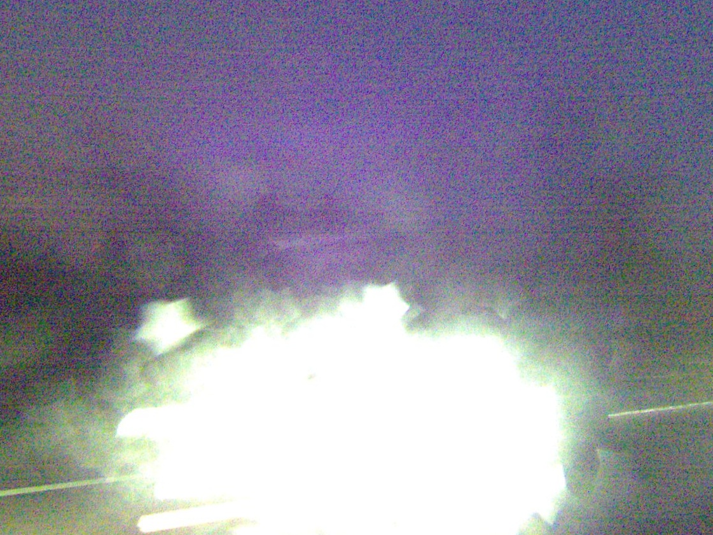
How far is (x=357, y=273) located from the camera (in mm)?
11391

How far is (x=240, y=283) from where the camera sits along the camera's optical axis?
395 inches

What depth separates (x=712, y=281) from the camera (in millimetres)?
16119

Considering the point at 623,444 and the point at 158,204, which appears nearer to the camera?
the point at 623,444

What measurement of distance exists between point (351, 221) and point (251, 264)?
73.5 inches

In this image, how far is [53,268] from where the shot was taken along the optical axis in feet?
29.6

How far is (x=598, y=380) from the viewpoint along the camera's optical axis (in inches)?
173

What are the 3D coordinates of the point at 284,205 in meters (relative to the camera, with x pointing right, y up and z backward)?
(-1.21, 0.99, -10.56)

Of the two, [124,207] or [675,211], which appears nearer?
[124,207]

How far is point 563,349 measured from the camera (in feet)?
20.2

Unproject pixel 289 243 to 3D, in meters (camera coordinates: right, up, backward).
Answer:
(-1.08, 0.36, -10.10)

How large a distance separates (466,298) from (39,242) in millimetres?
7728

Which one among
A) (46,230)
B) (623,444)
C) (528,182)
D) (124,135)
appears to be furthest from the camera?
(528,182)

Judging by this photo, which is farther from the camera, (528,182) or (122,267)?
(528,182)

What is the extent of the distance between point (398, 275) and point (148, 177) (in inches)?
190

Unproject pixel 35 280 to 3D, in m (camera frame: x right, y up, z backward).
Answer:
(-4.21, -0.16, -8.18)

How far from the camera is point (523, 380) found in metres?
4.66

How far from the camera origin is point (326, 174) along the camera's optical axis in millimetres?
11725

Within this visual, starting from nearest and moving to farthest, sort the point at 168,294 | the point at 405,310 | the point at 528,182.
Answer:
1. the point at 168,294
2. the point at 405,310
3. the point at 528,182

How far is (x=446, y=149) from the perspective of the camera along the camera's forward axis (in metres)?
11.2

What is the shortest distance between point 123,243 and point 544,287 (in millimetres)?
9439

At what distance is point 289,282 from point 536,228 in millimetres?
8422

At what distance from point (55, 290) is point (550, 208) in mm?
11746
